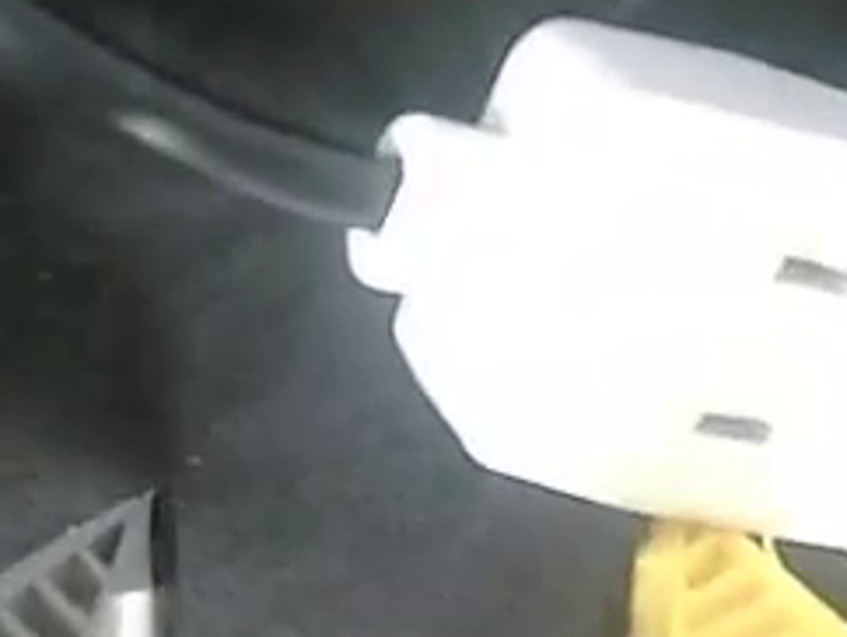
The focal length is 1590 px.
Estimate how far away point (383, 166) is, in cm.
11.2
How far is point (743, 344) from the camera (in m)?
0.11
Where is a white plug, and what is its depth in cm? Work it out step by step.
Position in the image: (705, 285)
Edges: (671, 515), (817, 84)
Span in the image = √((817 - 671)² + (515 - 84)²) = 455 px
Real span ≈ 3.3 cm
Depth = focal length × real span / span in the image = 1590 × 3.3 / 455 = 11.5 cm
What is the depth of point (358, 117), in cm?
11.8
